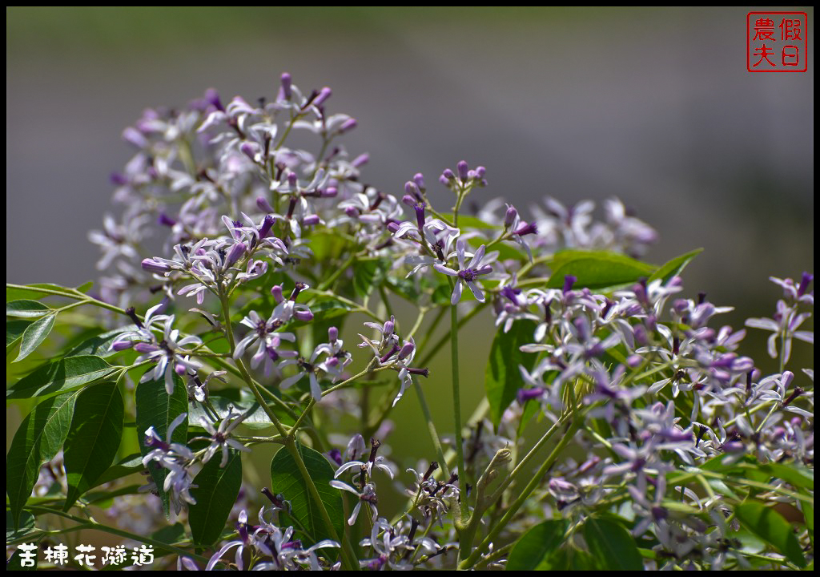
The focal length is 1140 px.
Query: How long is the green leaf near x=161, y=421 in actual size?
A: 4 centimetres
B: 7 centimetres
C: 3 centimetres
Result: A
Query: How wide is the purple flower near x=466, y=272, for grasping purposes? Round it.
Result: 2 centimetres.
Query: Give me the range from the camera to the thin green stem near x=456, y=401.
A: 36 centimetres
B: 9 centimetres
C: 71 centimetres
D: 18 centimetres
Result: A
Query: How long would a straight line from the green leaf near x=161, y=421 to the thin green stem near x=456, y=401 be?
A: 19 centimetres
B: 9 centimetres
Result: B
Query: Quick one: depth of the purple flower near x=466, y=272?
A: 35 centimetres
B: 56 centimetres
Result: A
